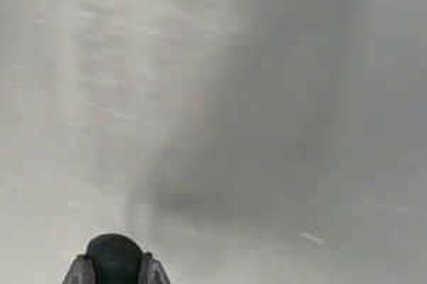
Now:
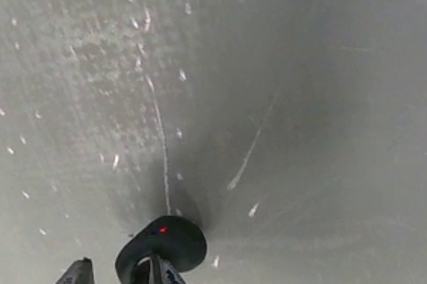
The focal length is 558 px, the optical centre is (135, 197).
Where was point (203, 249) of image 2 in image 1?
moved
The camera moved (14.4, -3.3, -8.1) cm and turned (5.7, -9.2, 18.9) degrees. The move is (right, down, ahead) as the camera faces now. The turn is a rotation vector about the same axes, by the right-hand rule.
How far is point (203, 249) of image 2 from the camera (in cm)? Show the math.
Match in image 1: it moved, so can't triangulate
Depth by eye ~ 15.5 cm
